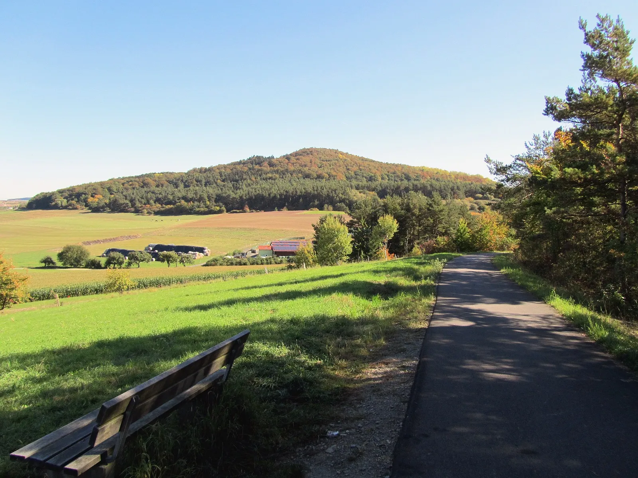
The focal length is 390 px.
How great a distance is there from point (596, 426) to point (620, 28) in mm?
14705

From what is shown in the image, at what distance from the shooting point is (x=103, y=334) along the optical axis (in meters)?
10.0

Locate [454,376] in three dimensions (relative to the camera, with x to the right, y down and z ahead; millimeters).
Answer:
(1890, 1923, 5406)

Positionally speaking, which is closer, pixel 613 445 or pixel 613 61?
pixel 613 445

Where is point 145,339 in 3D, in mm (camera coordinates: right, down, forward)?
(-3799, 2208, 8492)

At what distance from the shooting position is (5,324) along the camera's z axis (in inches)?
772

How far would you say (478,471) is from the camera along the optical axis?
3273 mm

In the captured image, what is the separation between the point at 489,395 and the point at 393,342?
2736 mm

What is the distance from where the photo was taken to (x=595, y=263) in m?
15.2

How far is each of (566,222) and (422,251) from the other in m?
30.0

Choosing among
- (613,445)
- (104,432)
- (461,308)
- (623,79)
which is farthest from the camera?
(623,79)

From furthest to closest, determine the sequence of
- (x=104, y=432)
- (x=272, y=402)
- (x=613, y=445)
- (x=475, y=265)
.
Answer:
(x=475, y=265) → (x=272, y=402) → (x=613, y=445) → (x=104, y=432)

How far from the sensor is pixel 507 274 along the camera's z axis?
17625 millimetres

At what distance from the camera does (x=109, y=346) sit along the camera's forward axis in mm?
8367

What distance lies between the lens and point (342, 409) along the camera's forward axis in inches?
185

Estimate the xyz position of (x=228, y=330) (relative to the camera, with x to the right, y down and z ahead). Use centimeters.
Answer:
(-202, 204, 864)

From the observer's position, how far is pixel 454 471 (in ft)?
10.8

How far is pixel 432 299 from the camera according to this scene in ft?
37.2

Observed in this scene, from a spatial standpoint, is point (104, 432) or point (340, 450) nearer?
point (104, 432)

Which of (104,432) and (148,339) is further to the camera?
(148,339)

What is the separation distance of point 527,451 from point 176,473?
3.12m

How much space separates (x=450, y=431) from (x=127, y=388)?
174 inches

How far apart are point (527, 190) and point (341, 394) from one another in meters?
22.9
